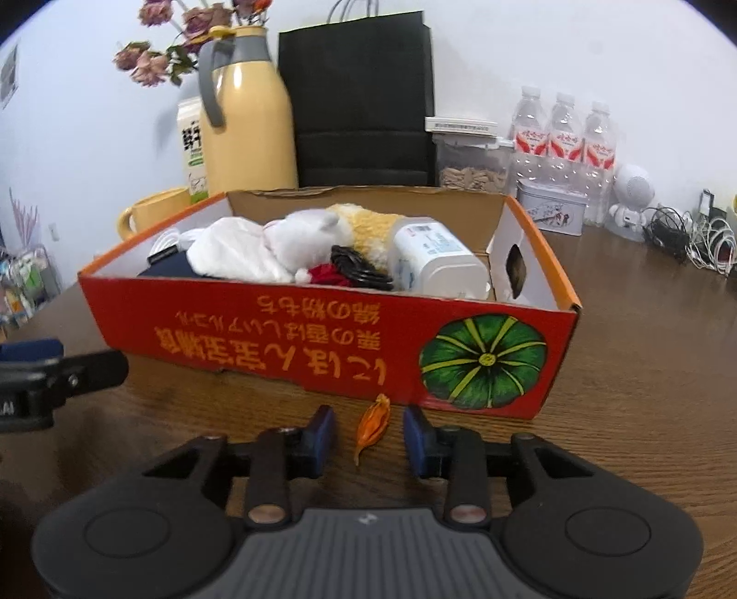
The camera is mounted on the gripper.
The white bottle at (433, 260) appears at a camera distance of seven inches.
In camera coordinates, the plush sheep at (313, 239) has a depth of nine inches.
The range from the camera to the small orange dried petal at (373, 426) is six inches.
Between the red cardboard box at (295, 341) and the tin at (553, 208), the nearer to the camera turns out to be the red cardboard box.
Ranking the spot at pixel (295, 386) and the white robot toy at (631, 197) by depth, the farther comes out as the white robot toy at (631, 197).
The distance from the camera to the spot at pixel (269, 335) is seven inches.
